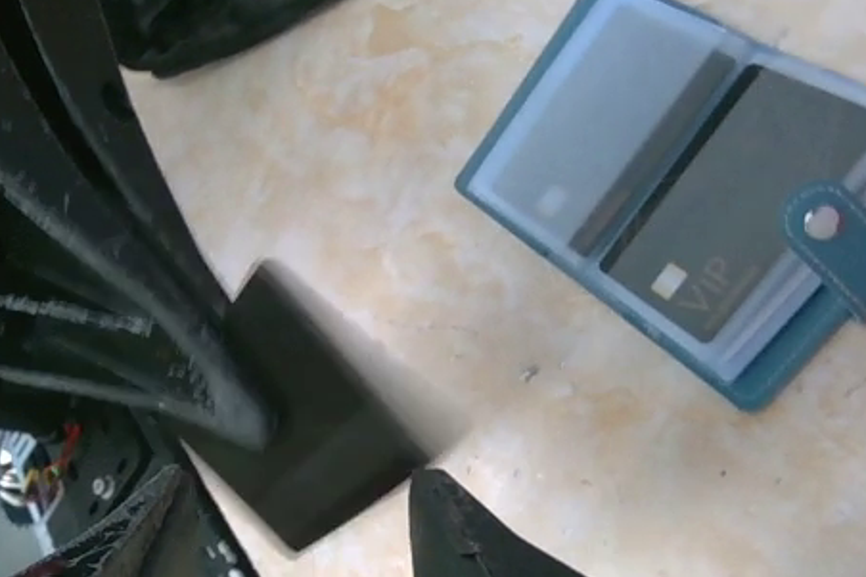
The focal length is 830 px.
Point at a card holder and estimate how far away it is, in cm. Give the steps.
Pixel: (730, 184)
Edges: (626, 317), (799, 59)
Size in pixels = √((799 − 626)² + (317 − 59)²) = 311 px
Real size ≈ 10.0 cm
Distance from the camera = focal length × real size / size in pixels = 830 × 10.0 / 311 = 26.7 cm
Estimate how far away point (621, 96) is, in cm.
30.9
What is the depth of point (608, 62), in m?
0.314
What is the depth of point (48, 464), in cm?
53.6
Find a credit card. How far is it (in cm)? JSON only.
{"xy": [786, 137], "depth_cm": 26.7}
